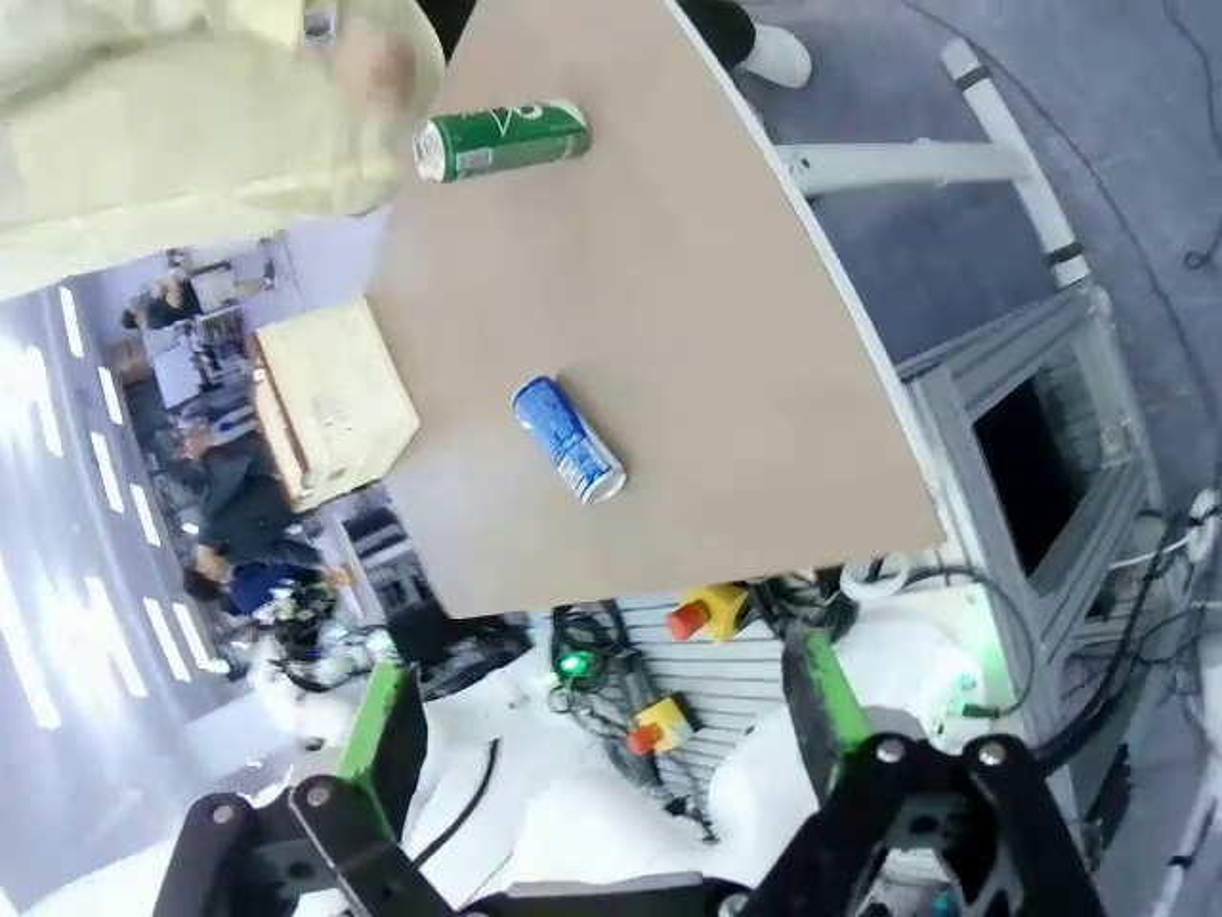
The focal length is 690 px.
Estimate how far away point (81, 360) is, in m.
4.72
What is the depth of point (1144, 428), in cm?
92.5
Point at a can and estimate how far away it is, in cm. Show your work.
Position in the image: (583, 459)
Opposite edges: (524, 385), (611, 496)
Size in pixels = sqrt((611 - 524)^2 + (496 - 385)^2) = 141 px
Actual size ≈ 14.2 cm
Distance = focal length * actual size / size in pixels = 690 * 14.2 / 141 = 69.5 cm
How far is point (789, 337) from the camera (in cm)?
45.7
